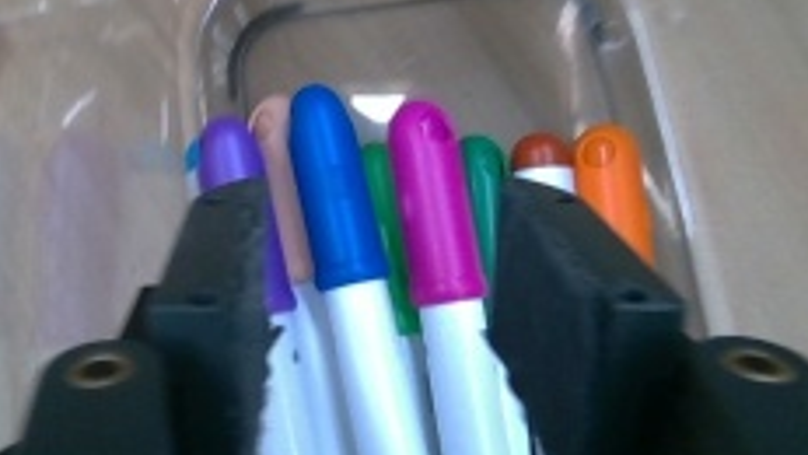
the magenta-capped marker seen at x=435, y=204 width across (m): 0.015
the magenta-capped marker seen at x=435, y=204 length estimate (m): 0.046
